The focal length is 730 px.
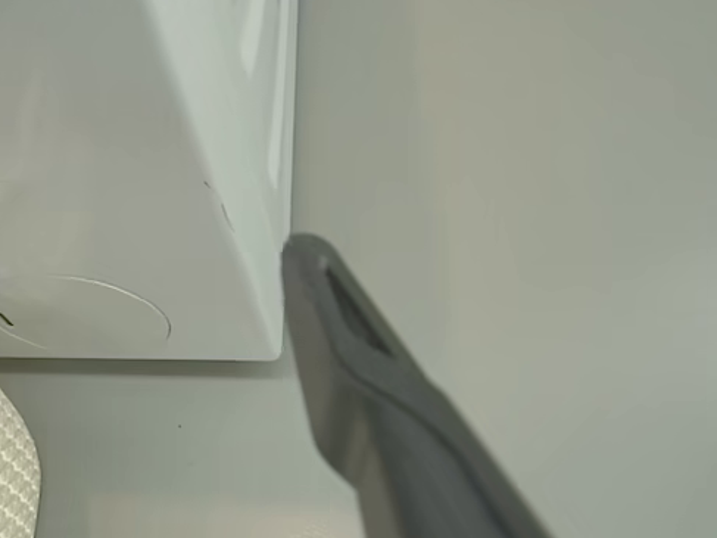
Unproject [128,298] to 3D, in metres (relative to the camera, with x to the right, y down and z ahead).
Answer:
(-0.115, 0.017, 0.360)

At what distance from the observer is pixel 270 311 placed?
380 millimetres

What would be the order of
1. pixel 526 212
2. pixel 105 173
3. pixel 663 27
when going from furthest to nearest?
pixel 663 27 → pixel 526 212 → pixel 105 173

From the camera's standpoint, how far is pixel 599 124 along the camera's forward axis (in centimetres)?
52.6

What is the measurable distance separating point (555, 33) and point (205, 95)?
0.380 metres

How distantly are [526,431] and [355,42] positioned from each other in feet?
1.026

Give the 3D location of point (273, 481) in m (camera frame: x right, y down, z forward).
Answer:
(-0.049, 0.117, 0.420)

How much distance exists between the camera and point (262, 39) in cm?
39.7

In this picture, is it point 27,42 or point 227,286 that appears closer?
point 27,42

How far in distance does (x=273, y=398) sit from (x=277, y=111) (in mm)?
173

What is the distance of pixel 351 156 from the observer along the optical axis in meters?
0.525

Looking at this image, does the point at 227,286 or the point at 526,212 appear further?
the point at 526,212

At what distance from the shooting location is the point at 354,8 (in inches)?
23.56

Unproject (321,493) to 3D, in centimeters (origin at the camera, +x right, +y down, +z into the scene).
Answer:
(-2.2, 12.0, 41.6)

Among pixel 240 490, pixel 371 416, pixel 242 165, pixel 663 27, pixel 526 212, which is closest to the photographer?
pixel 371 416

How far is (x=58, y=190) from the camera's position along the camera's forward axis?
0.907ft

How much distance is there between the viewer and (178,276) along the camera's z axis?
33.9 centimetres

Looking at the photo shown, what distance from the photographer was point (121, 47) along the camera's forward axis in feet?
0.689

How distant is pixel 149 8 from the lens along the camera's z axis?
7.85 inches

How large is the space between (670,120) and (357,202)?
203 millimetres

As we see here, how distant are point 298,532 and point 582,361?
17.8 centimetres

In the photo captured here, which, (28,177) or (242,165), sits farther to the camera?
(242,165)

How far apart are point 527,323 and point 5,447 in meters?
0.296
